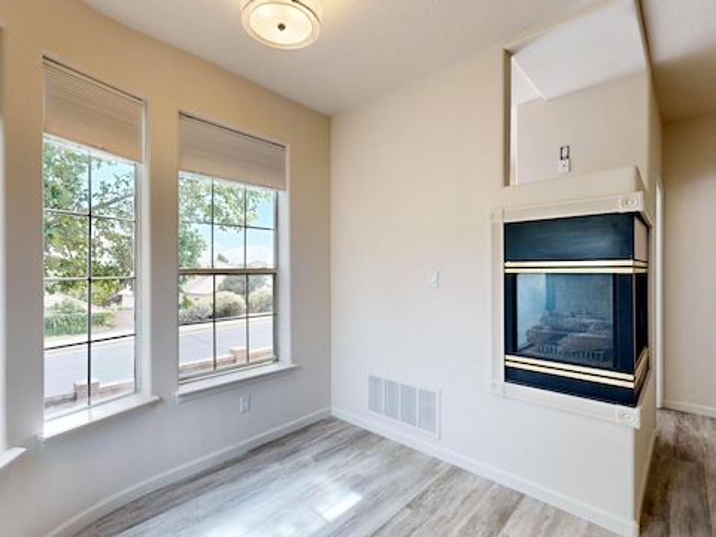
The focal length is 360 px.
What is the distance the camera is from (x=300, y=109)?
127 inches

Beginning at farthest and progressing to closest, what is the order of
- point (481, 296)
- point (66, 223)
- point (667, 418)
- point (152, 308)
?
1. point (667, 418)
2. point (481, 296)
3. point (152, 308)
4. point (66, 223)

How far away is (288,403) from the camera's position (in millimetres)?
3096

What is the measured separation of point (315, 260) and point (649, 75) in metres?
2.78

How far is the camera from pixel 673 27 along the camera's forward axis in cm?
239

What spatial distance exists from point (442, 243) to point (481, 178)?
0.53 metres

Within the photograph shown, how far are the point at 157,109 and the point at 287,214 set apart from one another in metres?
1.24

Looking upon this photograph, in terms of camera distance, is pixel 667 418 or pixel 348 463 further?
pixel 667 418

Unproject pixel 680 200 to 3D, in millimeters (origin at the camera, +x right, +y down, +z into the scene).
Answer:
(3199, -679, 4013)

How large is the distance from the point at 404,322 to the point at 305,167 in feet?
5.34

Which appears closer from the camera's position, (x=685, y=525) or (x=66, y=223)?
(x=66, y=223)

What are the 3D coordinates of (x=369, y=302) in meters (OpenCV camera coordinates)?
(0.08, 0.30, 3.29)

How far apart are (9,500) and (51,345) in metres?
0.71

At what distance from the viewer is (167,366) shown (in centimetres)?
229

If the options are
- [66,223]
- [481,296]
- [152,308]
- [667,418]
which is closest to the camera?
[66,223]

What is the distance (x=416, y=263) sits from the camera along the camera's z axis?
2.98 m

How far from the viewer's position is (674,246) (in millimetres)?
4036

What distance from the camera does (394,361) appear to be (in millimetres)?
3109

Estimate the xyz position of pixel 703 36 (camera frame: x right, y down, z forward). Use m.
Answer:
(2.12, -1.44, 2.50)

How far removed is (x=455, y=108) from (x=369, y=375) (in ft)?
7.44

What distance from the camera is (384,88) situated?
3075 mm

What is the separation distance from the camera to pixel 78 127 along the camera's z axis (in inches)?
72.7

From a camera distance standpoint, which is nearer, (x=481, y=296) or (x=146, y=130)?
(x=146, y=130)
